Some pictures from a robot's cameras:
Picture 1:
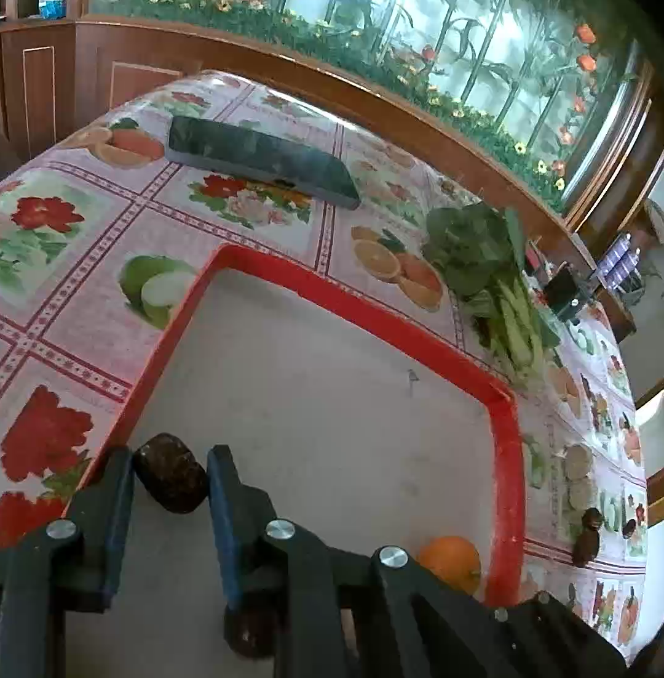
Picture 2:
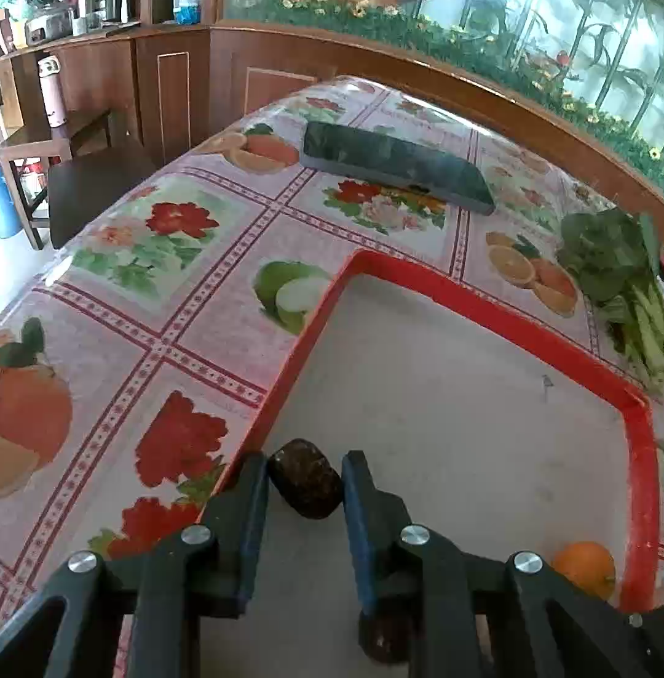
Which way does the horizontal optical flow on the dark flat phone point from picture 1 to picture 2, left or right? right
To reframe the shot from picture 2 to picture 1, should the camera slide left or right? right
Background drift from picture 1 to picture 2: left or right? right
